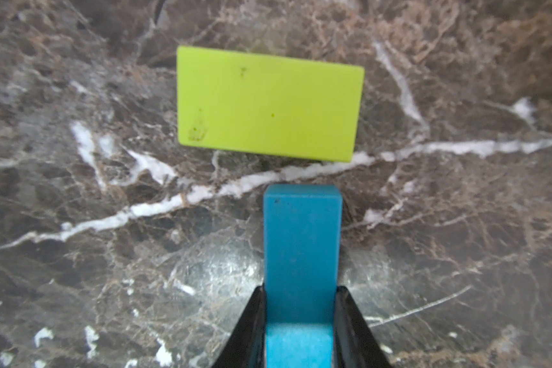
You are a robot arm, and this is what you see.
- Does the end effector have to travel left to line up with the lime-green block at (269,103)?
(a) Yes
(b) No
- (a)
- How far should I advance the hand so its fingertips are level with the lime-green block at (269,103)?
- 10 millimeters.
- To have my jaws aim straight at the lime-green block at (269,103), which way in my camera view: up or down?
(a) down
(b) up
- (b)
